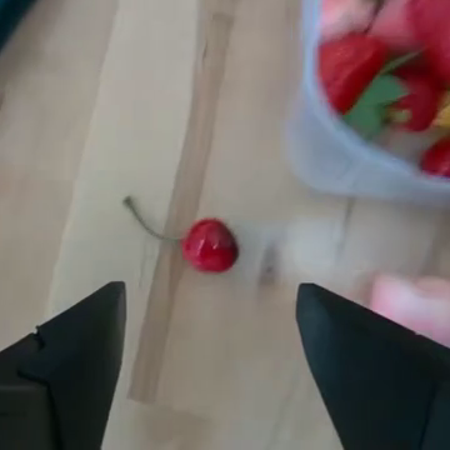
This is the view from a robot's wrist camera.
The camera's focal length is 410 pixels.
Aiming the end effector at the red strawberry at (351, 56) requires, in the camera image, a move up.
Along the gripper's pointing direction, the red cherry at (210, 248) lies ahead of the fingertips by 5.6 cm.
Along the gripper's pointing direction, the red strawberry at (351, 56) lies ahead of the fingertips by 6.6 cm.
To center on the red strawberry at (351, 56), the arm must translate right.
